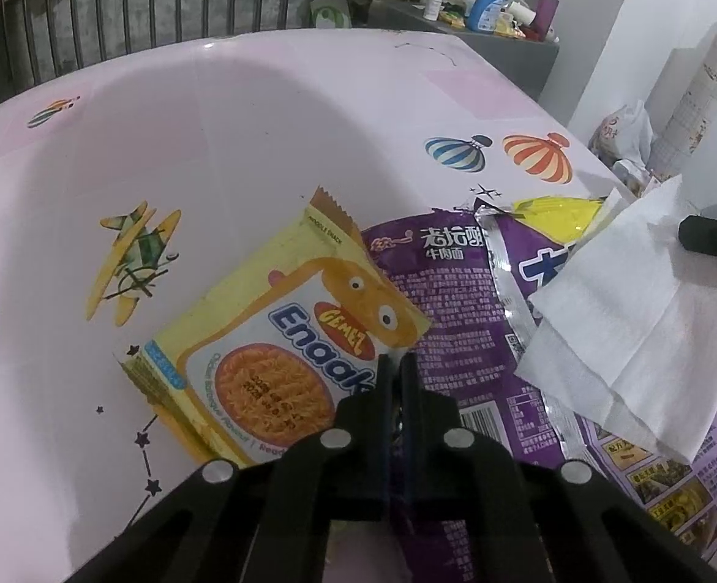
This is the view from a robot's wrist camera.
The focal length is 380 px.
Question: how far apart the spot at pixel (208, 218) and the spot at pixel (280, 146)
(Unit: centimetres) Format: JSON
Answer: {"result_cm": 6.8}

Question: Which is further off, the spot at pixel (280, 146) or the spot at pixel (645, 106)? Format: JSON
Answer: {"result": "spot at pixel (645, 106)"}

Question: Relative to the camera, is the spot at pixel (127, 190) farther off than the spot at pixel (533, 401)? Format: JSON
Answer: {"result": true}

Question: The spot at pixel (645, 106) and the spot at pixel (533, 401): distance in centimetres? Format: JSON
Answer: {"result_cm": 175.9}

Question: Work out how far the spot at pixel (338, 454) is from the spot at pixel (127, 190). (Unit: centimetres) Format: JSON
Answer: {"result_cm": 17.3}

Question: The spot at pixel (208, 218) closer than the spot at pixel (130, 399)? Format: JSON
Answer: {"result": false}

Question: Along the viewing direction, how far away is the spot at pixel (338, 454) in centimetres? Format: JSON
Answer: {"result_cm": 7.3}

